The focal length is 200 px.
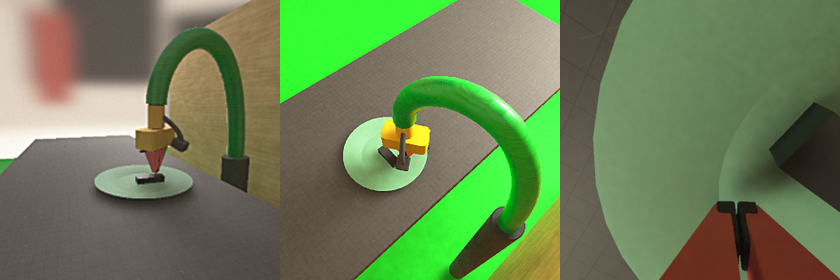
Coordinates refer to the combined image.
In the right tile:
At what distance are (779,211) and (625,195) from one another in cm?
7.2

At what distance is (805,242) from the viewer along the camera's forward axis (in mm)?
104

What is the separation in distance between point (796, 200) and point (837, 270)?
0.180 ft

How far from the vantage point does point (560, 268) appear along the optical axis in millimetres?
135

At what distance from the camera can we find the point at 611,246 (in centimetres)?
12.4

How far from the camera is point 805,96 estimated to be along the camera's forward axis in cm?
7.7

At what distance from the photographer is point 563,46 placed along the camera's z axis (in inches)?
3.26

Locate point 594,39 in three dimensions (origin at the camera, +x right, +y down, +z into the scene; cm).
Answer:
(-4.0, -3.9, 8.1)

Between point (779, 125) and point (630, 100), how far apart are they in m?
0.058

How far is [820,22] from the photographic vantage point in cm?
6.5

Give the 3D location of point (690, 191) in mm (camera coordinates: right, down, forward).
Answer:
(-4, 24, 93)

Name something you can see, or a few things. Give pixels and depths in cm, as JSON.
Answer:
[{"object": "plate", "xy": [744, 92], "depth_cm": 7.6}]

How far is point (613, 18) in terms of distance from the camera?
0.077 meters

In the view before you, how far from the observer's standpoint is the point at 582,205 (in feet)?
0.372
